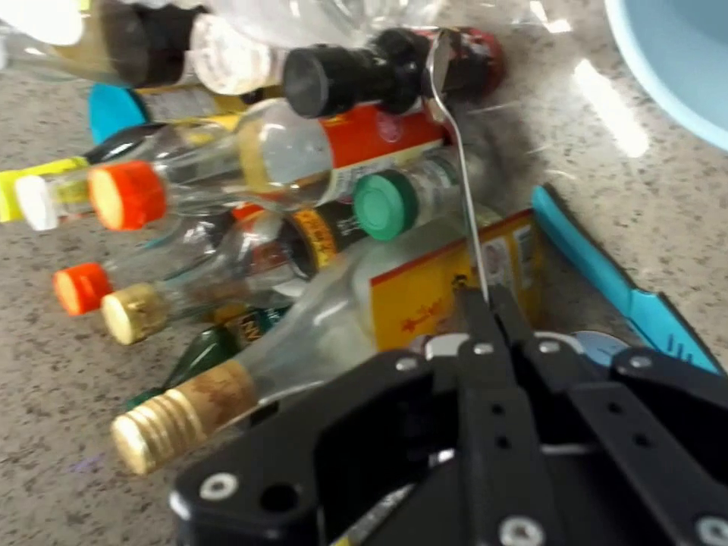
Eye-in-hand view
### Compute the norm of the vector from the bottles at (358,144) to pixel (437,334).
Approximately 12.4cm

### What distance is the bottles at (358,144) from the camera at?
Approximately 33.7cm

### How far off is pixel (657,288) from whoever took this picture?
Approximately 34.8cm

